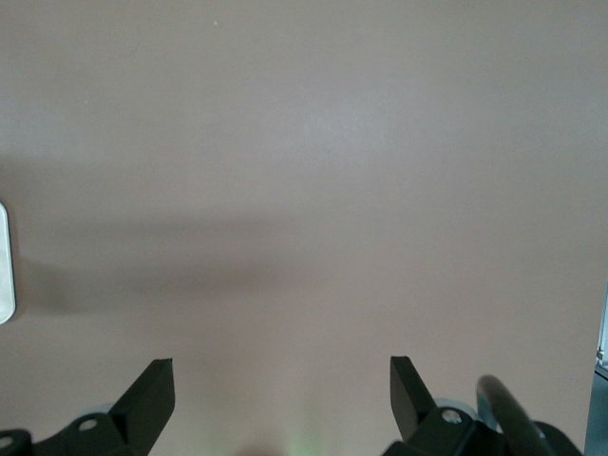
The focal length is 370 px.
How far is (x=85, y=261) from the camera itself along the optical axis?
24.52 inches

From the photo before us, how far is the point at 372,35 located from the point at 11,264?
707mm

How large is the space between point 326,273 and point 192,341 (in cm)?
27.1

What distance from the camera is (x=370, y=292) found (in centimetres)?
66.3

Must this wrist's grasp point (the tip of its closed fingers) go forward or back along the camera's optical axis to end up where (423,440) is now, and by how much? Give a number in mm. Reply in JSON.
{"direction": "back", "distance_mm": 69}

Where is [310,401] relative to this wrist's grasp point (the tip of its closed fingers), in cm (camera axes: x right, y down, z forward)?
(1.8, 26.7, 53.2)

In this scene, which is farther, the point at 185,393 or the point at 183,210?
the point at 185,393

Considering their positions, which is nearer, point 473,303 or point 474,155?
point 474,155

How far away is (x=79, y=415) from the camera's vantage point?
67.3 centimetres

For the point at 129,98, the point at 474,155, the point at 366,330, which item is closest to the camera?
the point at 129,98

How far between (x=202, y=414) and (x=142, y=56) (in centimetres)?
63.4

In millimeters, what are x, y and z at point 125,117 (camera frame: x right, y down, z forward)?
(-290, -180, 587)

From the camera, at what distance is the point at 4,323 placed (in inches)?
24.89

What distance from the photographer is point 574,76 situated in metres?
0.62

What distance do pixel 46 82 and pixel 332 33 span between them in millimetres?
456

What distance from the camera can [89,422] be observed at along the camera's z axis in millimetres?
104

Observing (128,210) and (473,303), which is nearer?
(128,210)

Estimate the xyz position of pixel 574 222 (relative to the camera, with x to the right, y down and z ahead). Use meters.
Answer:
(0.488, -0.012, 0.662)

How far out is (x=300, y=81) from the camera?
59.2 cm

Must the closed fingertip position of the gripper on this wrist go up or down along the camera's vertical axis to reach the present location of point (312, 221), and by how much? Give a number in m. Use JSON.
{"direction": "up", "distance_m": 0.073}

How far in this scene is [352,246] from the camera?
646 mm

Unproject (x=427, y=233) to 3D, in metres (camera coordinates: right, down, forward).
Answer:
(0.214, 0.007, 0.650)

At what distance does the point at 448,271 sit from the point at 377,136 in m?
0.28

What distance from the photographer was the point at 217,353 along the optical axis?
66.7cm

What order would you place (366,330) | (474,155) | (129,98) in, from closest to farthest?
(129,98) → (474,155) → (366,330)

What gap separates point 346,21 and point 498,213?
417 mm

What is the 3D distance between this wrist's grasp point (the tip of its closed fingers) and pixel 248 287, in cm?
49.5
